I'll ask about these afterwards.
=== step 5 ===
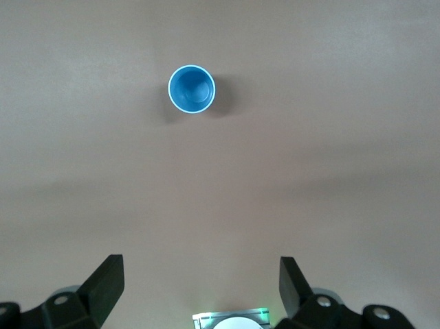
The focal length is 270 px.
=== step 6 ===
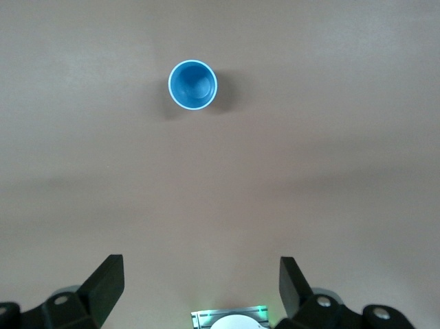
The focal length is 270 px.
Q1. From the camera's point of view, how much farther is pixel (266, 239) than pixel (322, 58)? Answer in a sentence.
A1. Pixel (266, 239) sits 106 millimeters further back.

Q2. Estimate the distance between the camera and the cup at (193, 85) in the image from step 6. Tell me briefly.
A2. Around 526 millimeters.

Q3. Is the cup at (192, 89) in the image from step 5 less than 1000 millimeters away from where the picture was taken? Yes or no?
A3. yes

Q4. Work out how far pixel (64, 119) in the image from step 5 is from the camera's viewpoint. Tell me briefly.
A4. Roughly 558 millimeters from the viewpoint.

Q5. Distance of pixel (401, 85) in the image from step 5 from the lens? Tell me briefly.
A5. About 538 millimeters from the camera.

